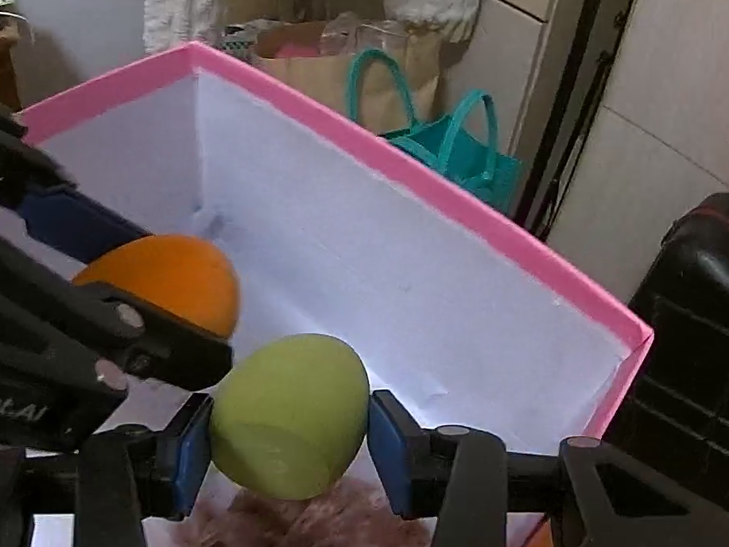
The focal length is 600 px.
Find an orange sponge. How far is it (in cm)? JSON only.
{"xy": [184, 277], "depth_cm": 16.6}
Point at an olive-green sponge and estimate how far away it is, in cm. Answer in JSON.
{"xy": [289, 409], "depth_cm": 12.6}
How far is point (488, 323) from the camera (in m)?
0.189
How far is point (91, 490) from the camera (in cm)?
7.6
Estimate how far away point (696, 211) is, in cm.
59.5
